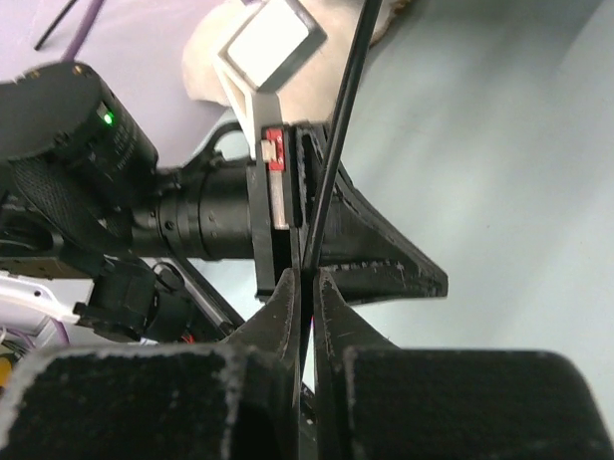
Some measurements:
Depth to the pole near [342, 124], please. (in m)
Close to 0.133 m.

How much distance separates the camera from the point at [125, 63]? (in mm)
The point at [125, 63] sits about 633 mm away.

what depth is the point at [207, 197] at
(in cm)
That's 21.1 cm.

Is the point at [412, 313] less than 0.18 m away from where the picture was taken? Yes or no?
no

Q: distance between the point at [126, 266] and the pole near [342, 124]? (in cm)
37.3 cm or so.

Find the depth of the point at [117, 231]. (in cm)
About 21.2 cm from the camera.

